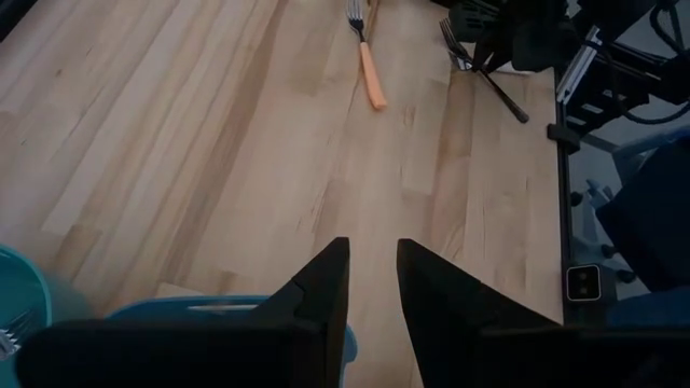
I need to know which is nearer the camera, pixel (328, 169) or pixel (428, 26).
pixel (328, 169)
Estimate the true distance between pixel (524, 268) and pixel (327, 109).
333 mm
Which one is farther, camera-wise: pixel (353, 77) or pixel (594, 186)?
pixel (594, 186)
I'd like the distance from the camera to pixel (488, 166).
499 mm
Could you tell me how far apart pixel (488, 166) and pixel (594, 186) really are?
914 mm
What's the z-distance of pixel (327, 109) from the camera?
460 mm
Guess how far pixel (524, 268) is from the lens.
455 mm
